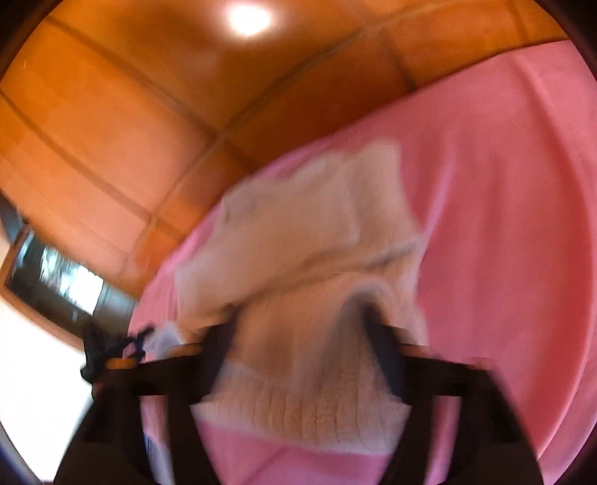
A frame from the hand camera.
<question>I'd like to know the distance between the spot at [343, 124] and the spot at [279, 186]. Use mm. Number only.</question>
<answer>213</answer>
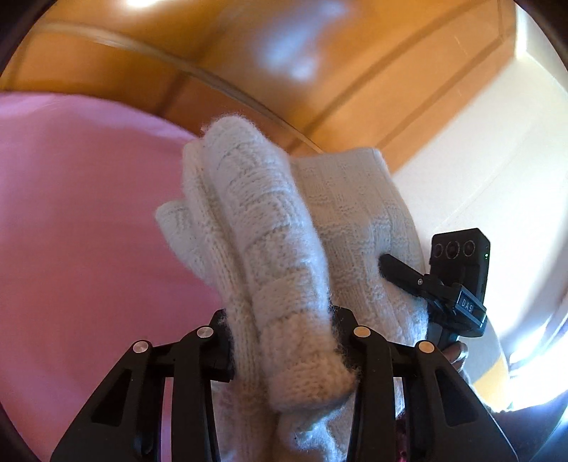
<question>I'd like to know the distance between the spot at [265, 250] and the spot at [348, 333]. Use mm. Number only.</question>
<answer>50</answer>
